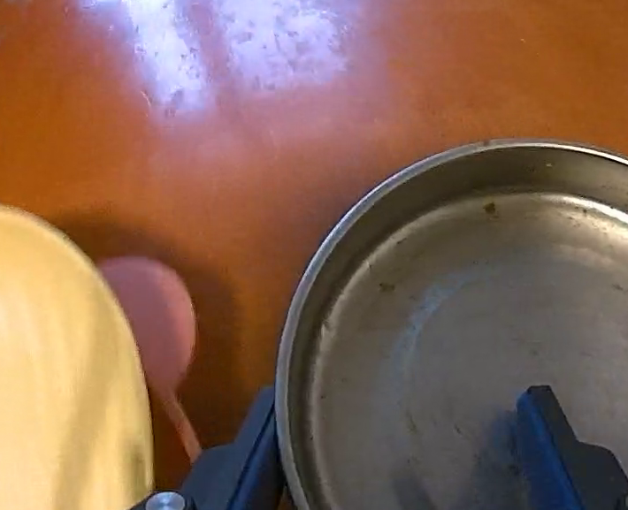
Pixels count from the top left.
The pink spoon at (152, 315) and the point at (208, 179) are 2.0 in apart.
Comparing the pink spoon at (152, 315) and the round steel plate at (541, 351), the more distant object is the pink spoon.
The brown table at (329, 15) and the round steel plate at (541, 351) sit about 6.6 in from each other.
The brown table at (329, 15) has a depth from the camera of 8.7 in.
In this image, the depth of the point at (332, 123) is roughly 7.5 in.
Relative to the camera, the point at (208, 179) sits at a depth of 7.4 in.
The scene depth at the point at (183, 190) is 7.3 in.
